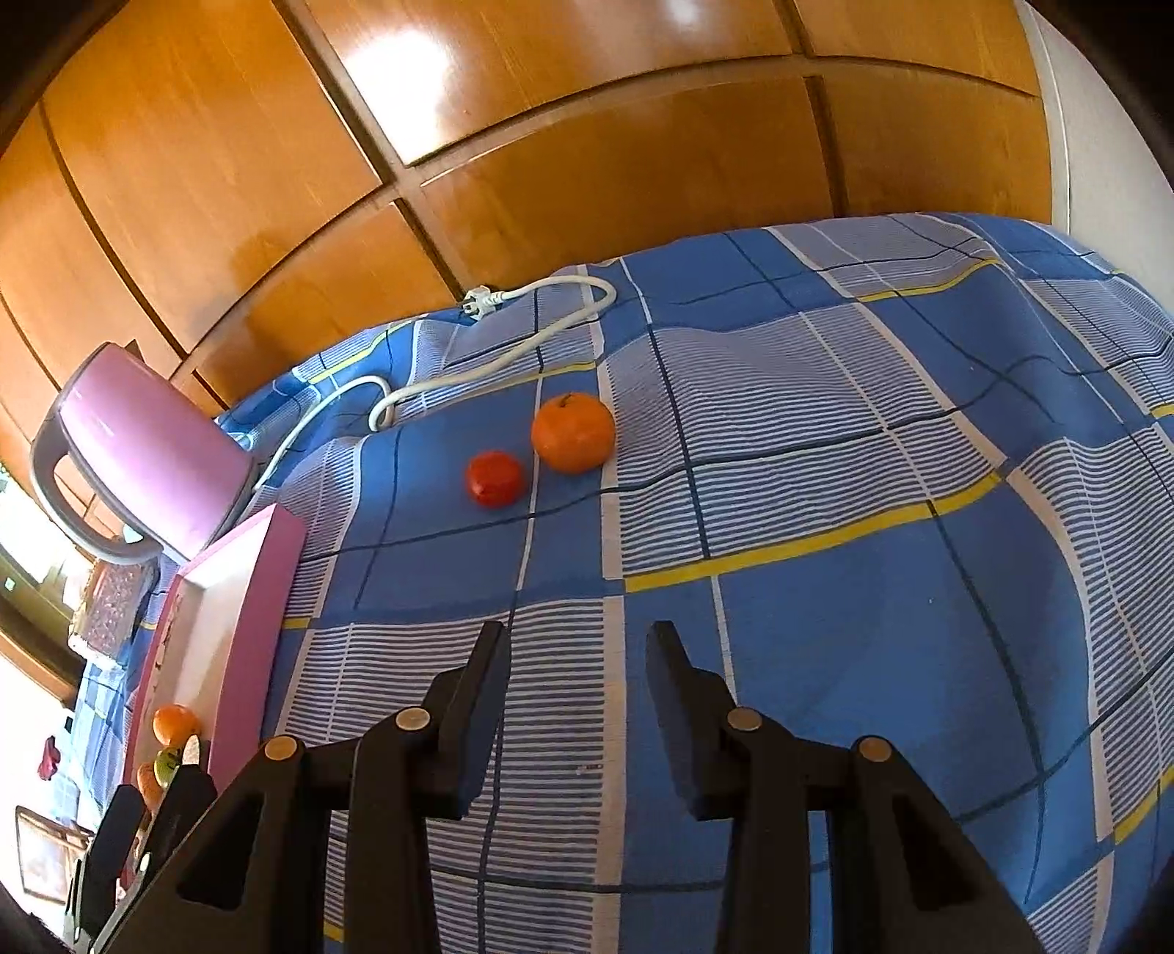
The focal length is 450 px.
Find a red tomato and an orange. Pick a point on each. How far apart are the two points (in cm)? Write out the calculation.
Red tomato: pixel (494, 478), depth ~ 21.1 cm
Orange: pixel (572, 431), depth ~ 19.9 cm
Difference in the image plane ~ 4.2 cm
Depth difference = 21.1 - 19.9 = 1.2 cm
Straight-line distance = sqrt(difference in the image plane**2 + depth difference**2) = sqrt(4.2**2 + 1.2**2) = 4.4 cm
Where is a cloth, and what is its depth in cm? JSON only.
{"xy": [844, 624], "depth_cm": 12.5}
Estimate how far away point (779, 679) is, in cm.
12.4
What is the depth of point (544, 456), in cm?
20.9
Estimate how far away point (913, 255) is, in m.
0.228
